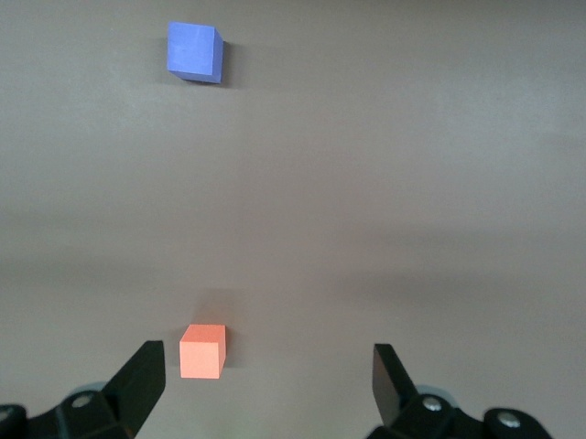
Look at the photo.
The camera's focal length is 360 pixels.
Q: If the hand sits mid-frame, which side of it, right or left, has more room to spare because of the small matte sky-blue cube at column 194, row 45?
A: right
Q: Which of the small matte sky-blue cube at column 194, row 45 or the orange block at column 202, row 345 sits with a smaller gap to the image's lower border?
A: the orange block
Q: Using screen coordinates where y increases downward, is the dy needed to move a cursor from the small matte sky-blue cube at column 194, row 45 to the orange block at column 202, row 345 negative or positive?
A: positive
